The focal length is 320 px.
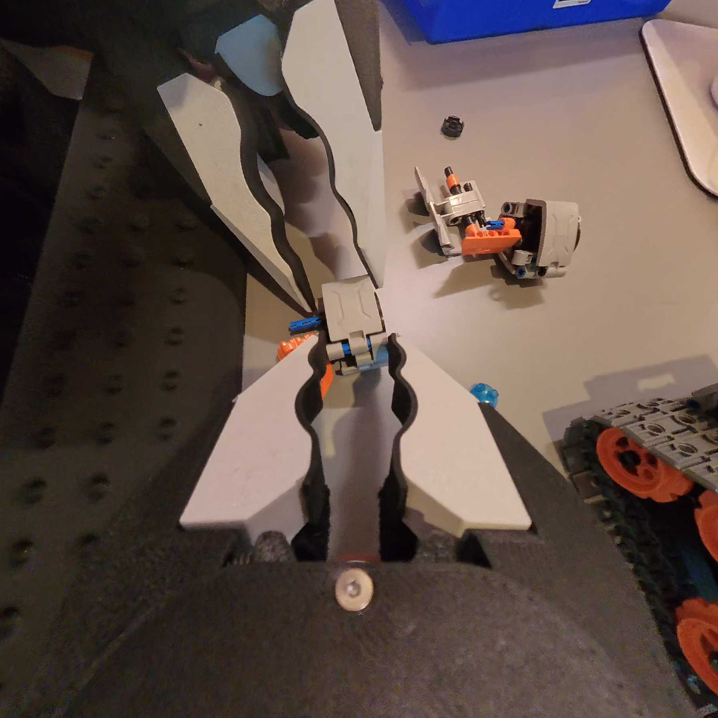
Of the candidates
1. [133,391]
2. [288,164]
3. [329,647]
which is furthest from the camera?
[288,164]

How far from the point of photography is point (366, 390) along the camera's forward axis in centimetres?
17.4

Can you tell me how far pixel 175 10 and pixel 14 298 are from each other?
14.2cm

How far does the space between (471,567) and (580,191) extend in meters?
0.287

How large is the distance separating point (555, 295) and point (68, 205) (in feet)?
0.927

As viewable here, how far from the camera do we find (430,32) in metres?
0.274

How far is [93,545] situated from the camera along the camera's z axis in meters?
0.120

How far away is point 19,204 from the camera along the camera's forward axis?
0.158m

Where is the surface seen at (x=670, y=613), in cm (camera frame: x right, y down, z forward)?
(14.2, 11.6, 14.3)

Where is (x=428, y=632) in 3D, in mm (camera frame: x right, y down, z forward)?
(10, 38, 44)

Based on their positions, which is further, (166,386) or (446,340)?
(446,340)

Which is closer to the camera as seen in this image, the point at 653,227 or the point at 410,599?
the point at 410,599

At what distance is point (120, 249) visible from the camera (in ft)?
0.537

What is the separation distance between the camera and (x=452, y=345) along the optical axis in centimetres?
18.9

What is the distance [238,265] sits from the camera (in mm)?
180

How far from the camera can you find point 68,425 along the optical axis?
13.4 centimetres

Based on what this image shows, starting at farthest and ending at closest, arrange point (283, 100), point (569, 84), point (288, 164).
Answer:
point (569, 84) > point (288, 164) > point (283, 100)

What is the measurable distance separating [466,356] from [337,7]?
155 millimetres

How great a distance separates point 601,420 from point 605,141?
0.250 meters

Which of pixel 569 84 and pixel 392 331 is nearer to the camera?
pixel 392 331

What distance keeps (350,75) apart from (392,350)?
0.100 metres

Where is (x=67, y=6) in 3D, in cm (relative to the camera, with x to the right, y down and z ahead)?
(-16.6, -20.0, 18.9)

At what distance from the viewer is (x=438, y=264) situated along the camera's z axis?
0.679 feet
